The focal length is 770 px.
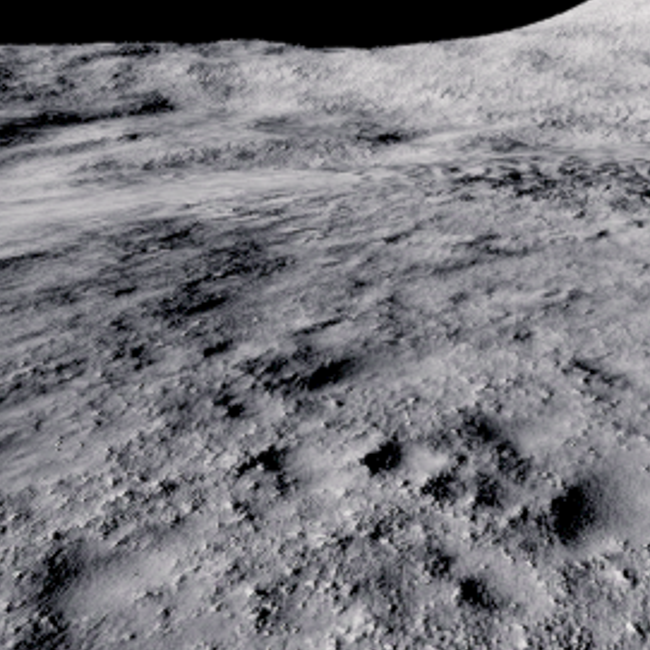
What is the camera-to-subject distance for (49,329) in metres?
12.2

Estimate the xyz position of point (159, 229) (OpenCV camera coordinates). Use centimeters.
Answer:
(-412, -223, 2123)

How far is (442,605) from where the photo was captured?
489 cm

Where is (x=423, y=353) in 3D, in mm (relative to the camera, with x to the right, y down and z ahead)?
(1296, 411, 9970)

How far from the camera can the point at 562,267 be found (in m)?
14.2

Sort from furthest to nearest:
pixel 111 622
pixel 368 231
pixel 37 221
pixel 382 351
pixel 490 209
pixel 37 221
pixel 490 209
pixel 368 231
pixel 382 351
pixel 111 622

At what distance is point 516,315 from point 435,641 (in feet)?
24.4

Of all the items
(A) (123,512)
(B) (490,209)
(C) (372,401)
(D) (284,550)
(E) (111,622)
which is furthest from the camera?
(B) (490,209)

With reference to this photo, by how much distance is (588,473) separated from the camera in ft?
21.3

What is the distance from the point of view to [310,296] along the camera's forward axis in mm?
13210

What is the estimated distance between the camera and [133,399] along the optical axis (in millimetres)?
9109

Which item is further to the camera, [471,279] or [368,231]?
[368,231]

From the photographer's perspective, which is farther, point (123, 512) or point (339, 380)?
point (339, 380)

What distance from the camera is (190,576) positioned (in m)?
5.51

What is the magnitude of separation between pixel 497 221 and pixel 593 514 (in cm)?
1426

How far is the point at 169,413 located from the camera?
8.60 meters

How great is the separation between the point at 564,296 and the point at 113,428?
24.1 feet

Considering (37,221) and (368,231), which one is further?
(37,221)

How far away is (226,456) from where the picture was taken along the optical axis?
743cm

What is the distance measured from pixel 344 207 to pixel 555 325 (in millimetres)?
13350

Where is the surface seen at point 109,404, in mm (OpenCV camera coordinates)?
(-2413, 961, 9021)

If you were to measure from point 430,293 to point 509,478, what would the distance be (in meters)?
6.59

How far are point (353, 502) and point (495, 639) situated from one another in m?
2.08
